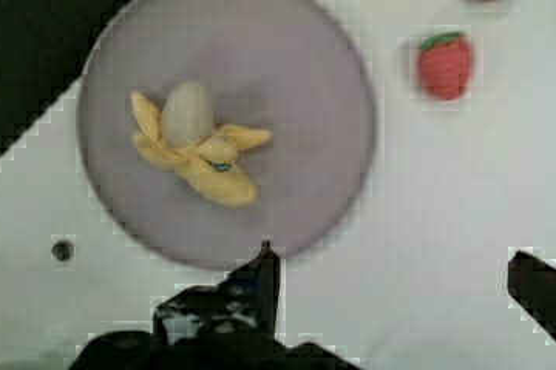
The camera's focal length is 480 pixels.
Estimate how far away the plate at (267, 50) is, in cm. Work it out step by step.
True size: about 24.8 cm
Edge pixels: (79, 134), (374, 134)
Size in the image = 374 - 79 = 295 px
Distance from the camera = focal length * true size / size in the image = 480 * 24.8 / 295 = 40.4 cm
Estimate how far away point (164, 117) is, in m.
0.376
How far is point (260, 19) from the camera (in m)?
0.406
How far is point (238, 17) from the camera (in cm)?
40.5
